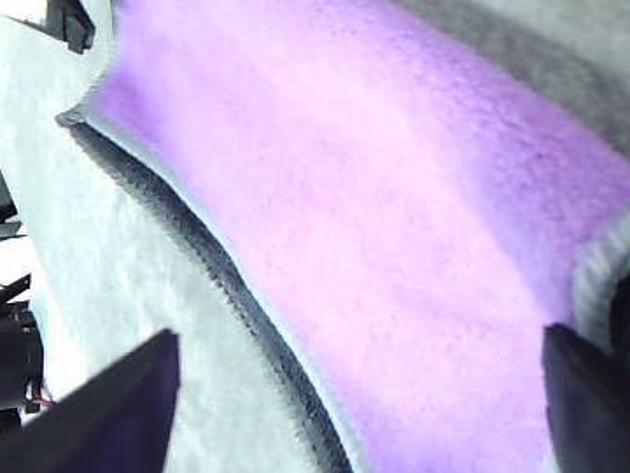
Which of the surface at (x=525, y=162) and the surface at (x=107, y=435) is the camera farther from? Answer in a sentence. Between the surface at (x=525, y=162) and the surface at (x=107, y=435), the more distant from the lens is the surface at (x=525, y=162).
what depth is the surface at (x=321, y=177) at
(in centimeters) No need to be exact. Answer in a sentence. The surface at (x=321, y=177) has a depth from the camera of 20 cm.
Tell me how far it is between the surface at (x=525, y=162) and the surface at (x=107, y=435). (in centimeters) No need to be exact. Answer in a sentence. Measured in 3D, the distance from the surface at (x=525, y=162) to the surface at (x=107, y=435) is 8 cm.
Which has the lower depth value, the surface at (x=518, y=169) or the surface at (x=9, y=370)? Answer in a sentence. The nearer to the camera, of the surface at (x=518, y=169) and the surface at (x=9, y=370), is the surface at (x=518, y=169).
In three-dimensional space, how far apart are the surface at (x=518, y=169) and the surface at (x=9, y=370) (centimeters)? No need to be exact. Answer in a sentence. Measured in 3D, the distance from the surface at (x=518, y=169) to the surface at (x=9, y=370) is 52 cm.
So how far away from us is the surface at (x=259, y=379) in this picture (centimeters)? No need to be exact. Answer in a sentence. Relative to the camera, the surface at (x=259, y=379) sits at a depth of 26 cm.
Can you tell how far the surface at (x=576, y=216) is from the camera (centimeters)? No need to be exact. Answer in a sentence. As far as I can tell, the surface at (x=576, y=216) is 12 cm from the camera.
